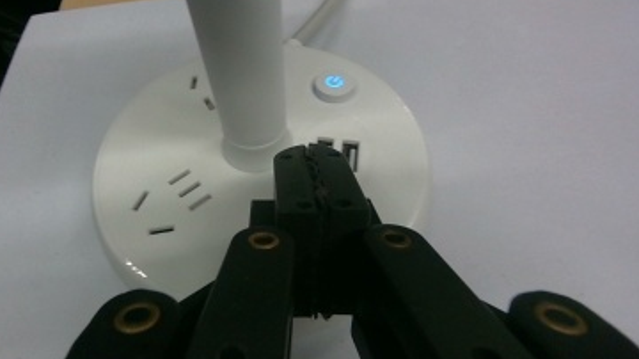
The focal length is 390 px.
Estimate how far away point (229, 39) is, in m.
0.09
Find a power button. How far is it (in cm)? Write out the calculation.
Pixel: (334, 86)
Edges: (313, 87), (354, 87)
Size in the image = 354 - 313 = 41 px
Actual size: about 1.5 cm
Distance from the camera = focal length * actual size / size in the image = 390 * 1.5 / 41 = 14.3 cm
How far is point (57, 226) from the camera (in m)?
0.16
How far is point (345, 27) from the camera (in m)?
0.22
